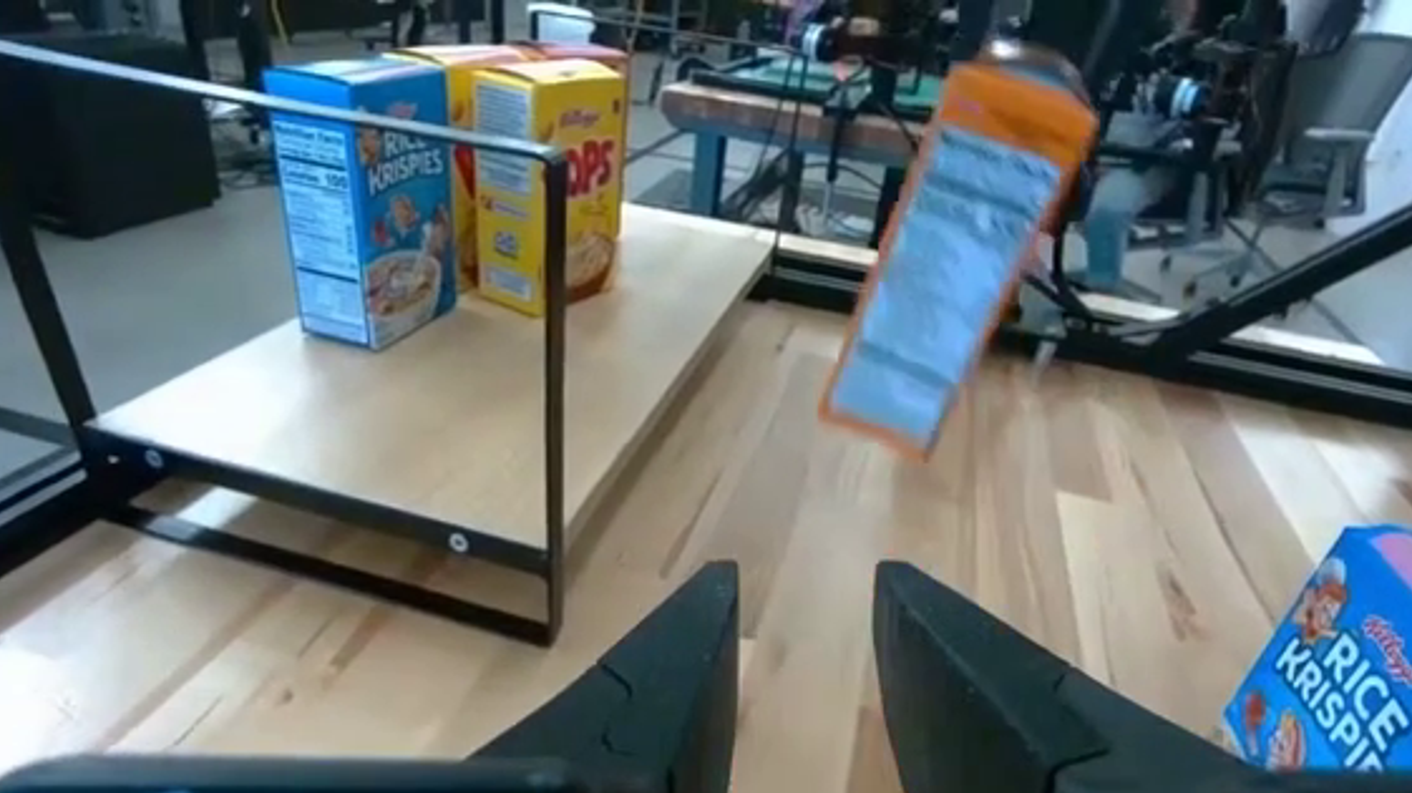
1. How long is the orange box near (1015, 124) please?
A. 3 inches
B. 5 inches
C. 1 inch
B.
2. If I'm looking through this camera, how far away is the orange box near (1015, 124)?
A. 9 inches
B. 14 inches
A.
3. The orange box near (1015, 124) less wide than 0.7 inches?
A. Yes
B. No
B.
4. What's farther from the viewpoint: the yellow box near (549, 101) or the blue cereal box near (1395, 680)?
A. the blue cereal box
B. the yellow box
B.
